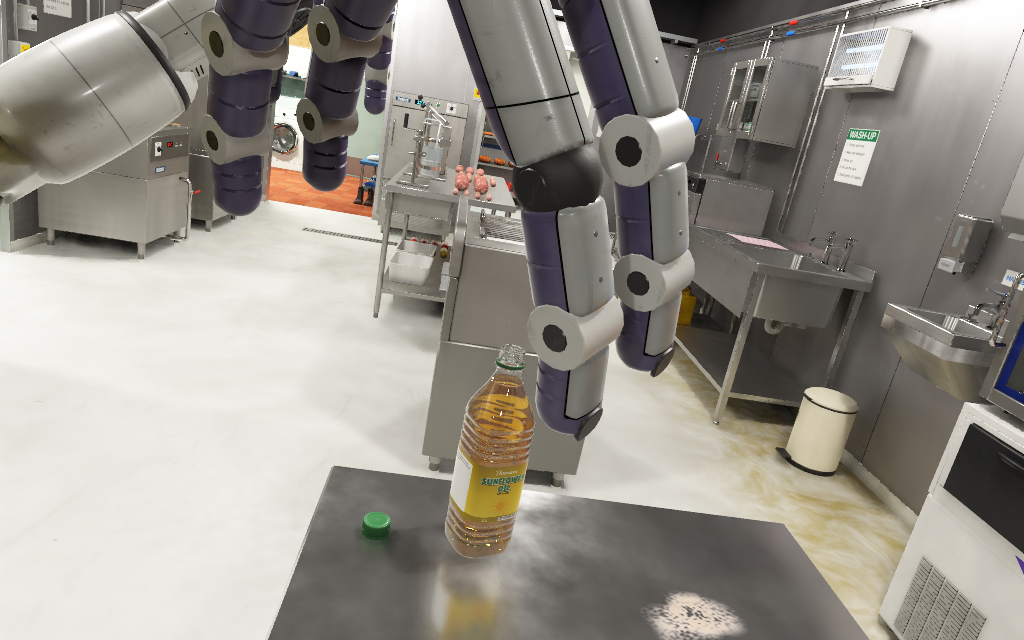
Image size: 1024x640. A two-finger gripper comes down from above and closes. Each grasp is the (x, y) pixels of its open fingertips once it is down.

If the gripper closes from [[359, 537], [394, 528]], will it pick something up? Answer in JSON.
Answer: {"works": true}

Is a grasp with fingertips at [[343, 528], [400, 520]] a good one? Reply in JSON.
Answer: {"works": true}

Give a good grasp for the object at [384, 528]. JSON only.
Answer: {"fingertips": [[352, 527], [397, 531]]}

